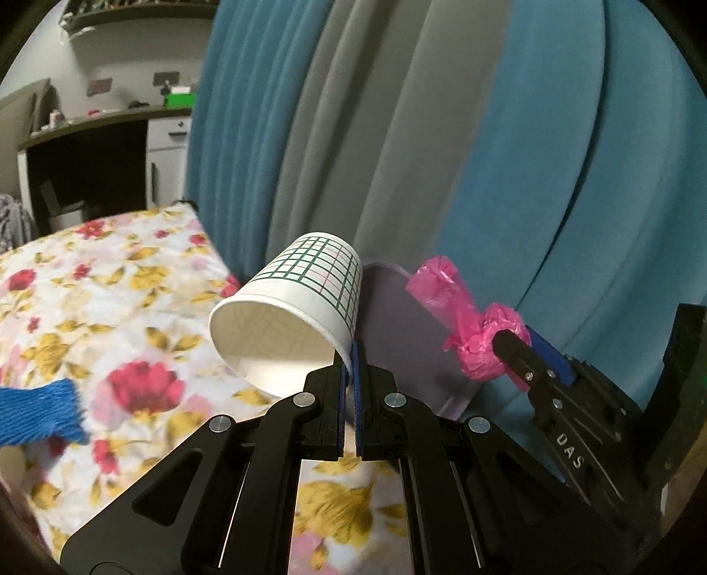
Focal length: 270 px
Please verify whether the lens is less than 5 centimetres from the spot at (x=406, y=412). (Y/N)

N

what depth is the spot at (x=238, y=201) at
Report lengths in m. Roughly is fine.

~0.63 metres

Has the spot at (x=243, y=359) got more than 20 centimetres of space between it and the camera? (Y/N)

N

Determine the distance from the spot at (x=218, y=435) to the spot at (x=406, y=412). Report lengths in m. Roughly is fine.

~0.06 metres

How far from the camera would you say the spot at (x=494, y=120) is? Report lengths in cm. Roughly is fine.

~27 centimetres

